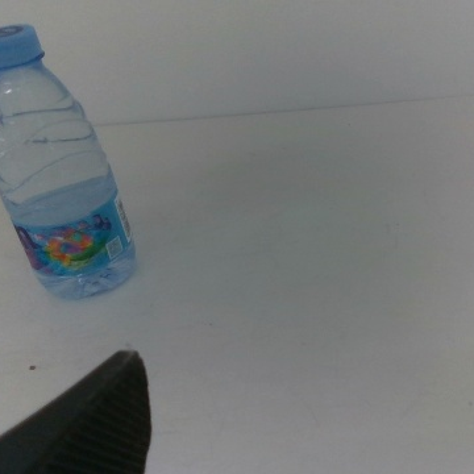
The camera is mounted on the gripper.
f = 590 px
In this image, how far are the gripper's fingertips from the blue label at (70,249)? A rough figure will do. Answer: From the end effector fingertips to the blue label at (70,249) it is 28 centimetres.
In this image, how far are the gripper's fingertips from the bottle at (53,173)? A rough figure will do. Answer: From the end effector fingertips to the bottle at (53,173) it is 27 centimetres.
